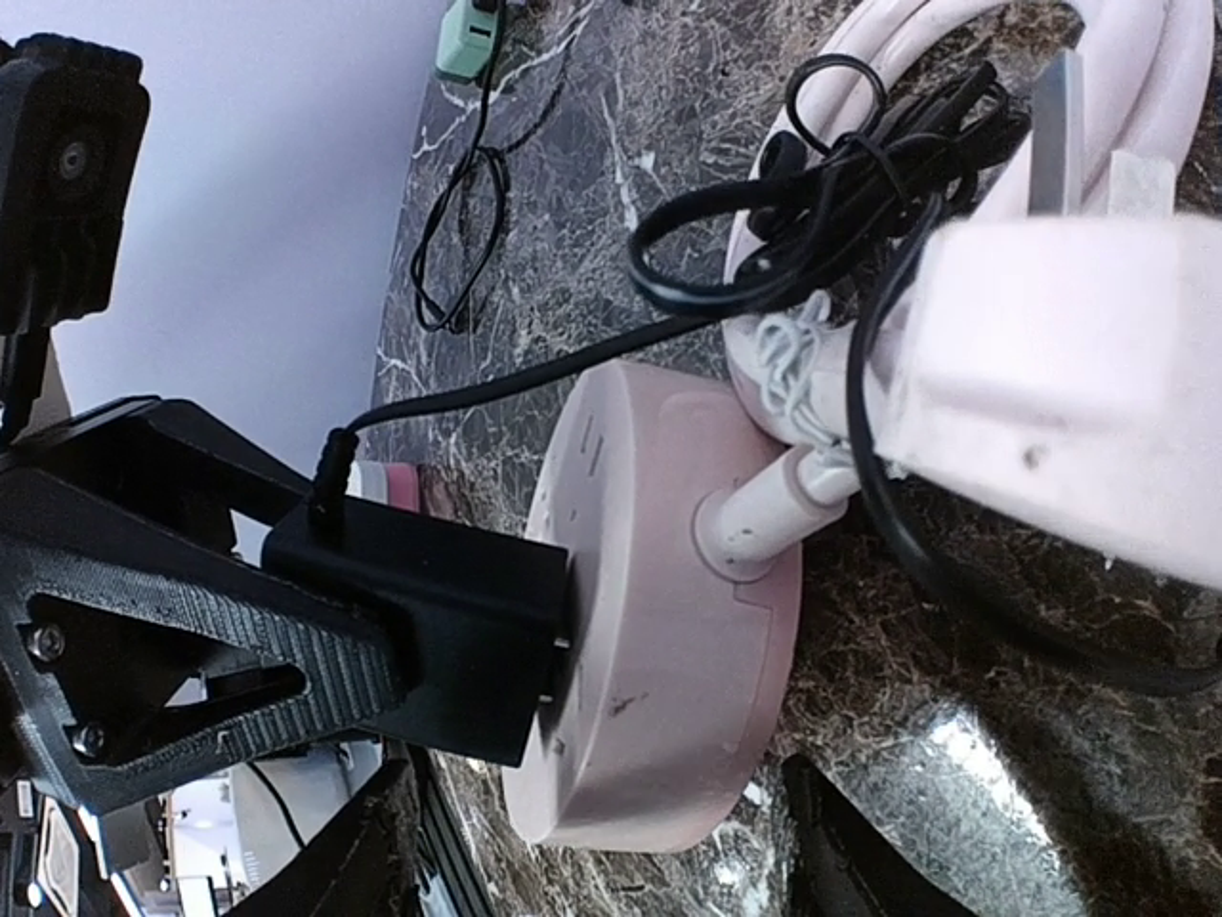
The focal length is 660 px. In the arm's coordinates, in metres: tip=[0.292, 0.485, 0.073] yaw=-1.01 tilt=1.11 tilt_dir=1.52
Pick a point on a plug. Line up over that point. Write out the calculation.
Plug: at (440, 639)
Spot straight below the gripper: (595, 792)
Gap right in the image ≈ -0.011 m
Gap up in the image ≈ 0.025 m
Image right, in the arm's axes = (cos(yaw), sin(yaw)) = (cos(-1.01), sin(-1.01)) = (0.532, -0.847)
Image up, in the arm's axes = (-sin(yaw), cos(yaw)) = (0.847, 0.532)
Move = gap right × image right + gap up × image up = -0.011 × (0.532, -0.847) + 0.025 × (0.847, 0.532) = (0.015, 0.023) m
New position = tip + move = (0.292, 0.485) + (0.015, 0.023) = (0.307, 0.508) m
Distance to move = √(0.015² + 0.023²) = 0.027 m
Lined up to begin with (within 0.02 m)? 0.027 ≥ 0.02, so no
